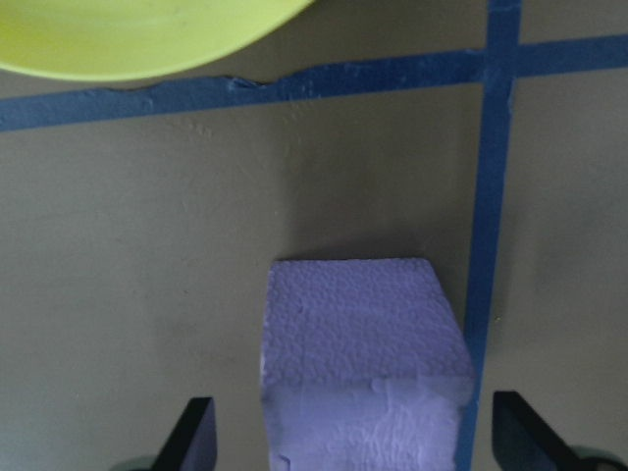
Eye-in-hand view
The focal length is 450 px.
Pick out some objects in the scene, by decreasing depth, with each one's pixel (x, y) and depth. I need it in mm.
1. purple foam block: [366, 364]; 126 mm
2. yellow bowl: [89, 40]; 124 mm

